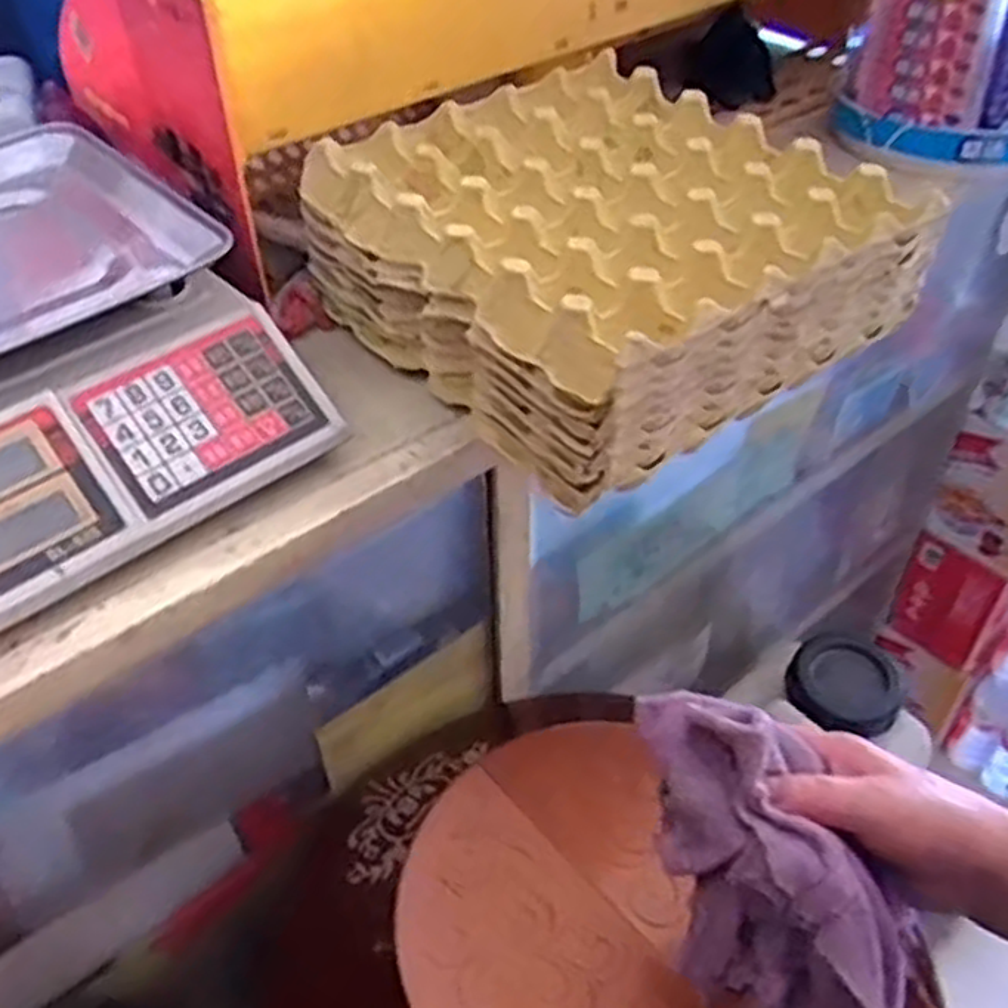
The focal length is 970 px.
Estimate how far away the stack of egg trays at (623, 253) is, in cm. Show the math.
Edge pixels: (300, 209), (946, 209)
Real span: about 41.6 cm
Span in pixels = 946 - 300 = 646 px
Distance from the camera = focal length * real span / span in pixels = 970 * 41.6 / 646 = 62.5 cm
